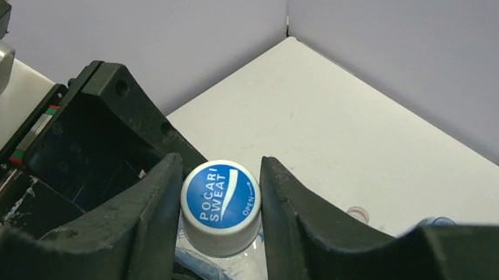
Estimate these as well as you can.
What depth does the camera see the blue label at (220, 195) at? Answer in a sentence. In this image, the depth of the blue label at (220, 195) is roughly 13.9 centimeters.
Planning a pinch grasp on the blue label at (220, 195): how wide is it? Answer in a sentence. The physical width of the blue label at (220, 195) comes out to 2.5 centimeters.
